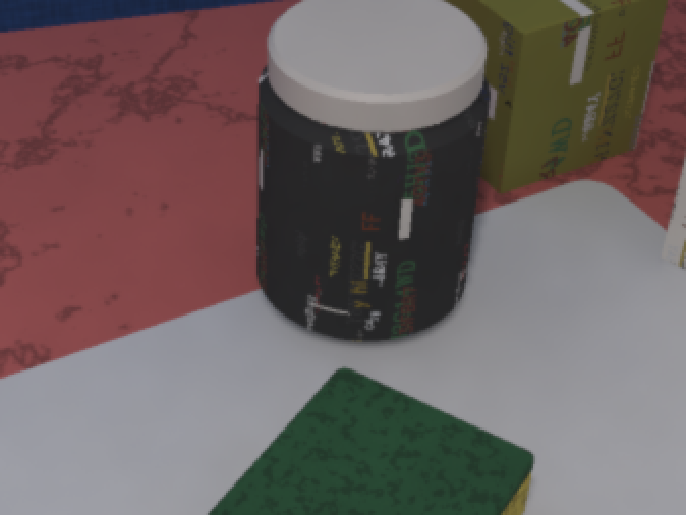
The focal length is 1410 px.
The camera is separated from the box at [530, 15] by 21.7 inches.
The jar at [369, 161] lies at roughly 18.0 inches from the camera.
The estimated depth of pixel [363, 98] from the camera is 17.6 inches.
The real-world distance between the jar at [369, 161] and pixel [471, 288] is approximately 4.0 inches.
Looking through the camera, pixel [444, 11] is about 19.3 inches away.
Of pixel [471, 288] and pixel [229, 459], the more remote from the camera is pixel [471, 288].
